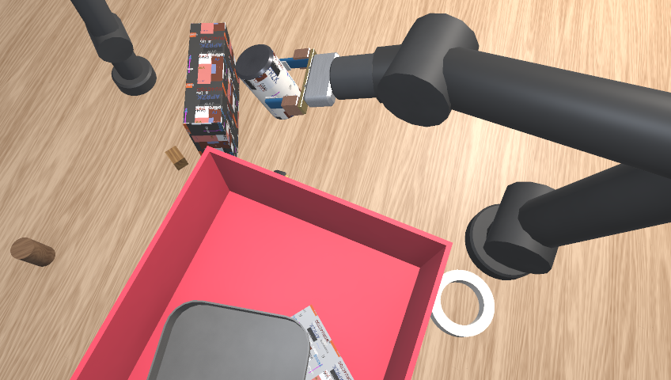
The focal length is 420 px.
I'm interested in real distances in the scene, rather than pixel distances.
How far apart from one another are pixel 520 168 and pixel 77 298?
85.9cm

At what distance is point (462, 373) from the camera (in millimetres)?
713

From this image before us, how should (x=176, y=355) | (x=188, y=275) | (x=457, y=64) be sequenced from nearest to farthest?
(x=457, y=64)
(x=176, y=355)
(x=188, y=275)

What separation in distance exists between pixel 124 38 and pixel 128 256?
38.8cm

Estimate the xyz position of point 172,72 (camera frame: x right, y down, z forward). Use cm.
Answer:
(-34.7, -25.1, 90.6)

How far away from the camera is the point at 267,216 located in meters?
0.80

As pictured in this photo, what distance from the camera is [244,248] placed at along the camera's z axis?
2.528ft

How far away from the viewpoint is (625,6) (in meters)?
1.03

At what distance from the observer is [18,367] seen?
68.6 centimetres

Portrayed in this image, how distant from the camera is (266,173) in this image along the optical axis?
0.65 metres

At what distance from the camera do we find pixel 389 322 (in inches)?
28.93

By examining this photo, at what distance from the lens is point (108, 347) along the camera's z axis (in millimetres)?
581

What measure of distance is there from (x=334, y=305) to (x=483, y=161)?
0.42 metres

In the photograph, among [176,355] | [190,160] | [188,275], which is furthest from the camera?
[190,160]

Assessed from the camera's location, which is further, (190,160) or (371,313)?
(190,160)

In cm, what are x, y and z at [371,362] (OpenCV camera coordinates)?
(6.0, 28.8, 71.0)

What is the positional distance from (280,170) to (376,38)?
0.39 meters

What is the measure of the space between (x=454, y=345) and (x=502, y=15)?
76.0cm

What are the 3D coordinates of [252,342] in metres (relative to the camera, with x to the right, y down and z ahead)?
(-0.137, 0.250, 0.696)

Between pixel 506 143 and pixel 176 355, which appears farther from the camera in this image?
pixel 506 143

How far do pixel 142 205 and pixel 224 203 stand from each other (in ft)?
0.50

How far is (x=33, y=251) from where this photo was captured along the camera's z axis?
697 millimetres
